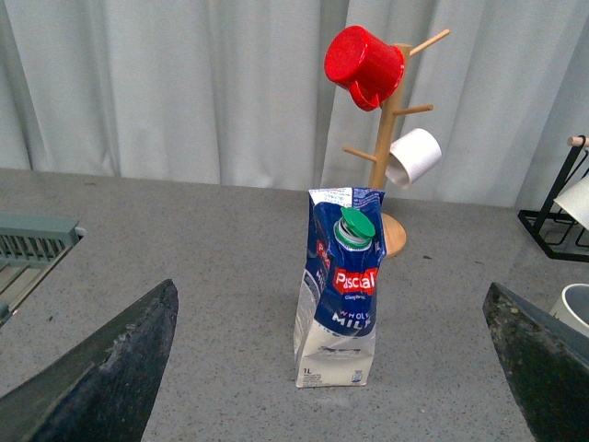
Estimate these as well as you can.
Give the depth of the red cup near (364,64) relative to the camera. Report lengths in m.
0.405
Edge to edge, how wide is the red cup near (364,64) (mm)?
91
